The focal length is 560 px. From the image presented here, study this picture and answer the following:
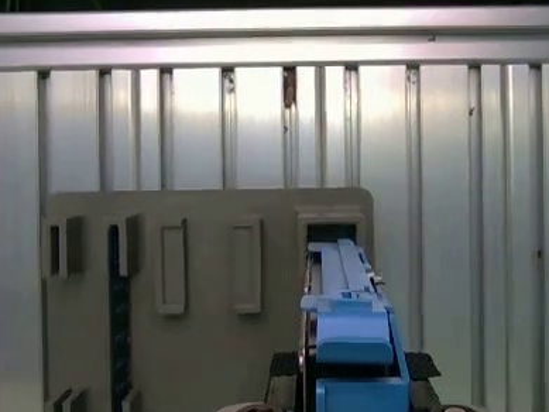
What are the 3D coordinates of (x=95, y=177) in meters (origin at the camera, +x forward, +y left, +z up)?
(0.372, 0.116, 0.019)

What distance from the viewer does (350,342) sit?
12.9 cm

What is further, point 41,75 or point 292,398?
point 41,75

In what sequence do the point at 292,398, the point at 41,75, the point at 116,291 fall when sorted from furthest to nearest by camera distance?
the point at 41,75, the point at 116,291, the point at 292,398

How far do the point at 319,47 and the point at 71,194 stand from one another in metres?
0.185

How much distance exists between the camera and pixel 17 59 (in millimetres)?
370

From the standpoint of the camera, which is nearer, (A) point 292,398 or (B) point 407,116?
(A) point 292,398

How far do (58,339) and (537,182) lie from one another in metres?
0.327

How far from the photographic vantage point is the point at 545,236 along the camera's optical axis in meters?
0.358

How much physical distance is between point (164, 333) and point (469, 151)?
0.750ft

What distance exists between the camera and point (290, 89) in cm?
36.4

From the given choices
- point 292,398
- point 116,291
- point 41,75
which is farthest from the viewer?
point 41,75

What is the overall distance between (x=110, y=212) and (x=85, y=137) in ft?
0.173

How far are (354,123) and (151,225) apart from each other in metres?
0.146

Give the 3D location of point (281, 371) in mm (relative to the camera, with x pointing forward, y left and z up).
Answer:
(146, -2, -42)

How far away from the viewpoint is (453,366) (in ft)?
1.205

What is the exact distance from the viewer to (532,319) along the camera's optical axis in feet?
1.195

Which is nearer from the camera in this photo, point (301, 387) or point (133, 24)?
point (301, 387)

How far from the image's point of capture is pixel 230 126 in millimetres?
369

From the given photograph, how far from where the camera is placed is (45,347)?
15.10 inches

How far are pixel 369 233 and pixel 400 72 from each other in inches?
4.19

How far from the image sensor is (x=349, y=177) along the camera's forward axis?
1.195 feet

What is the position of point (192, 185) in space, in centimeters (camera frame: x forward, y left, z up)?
(36.9, 5.3, 1.4)
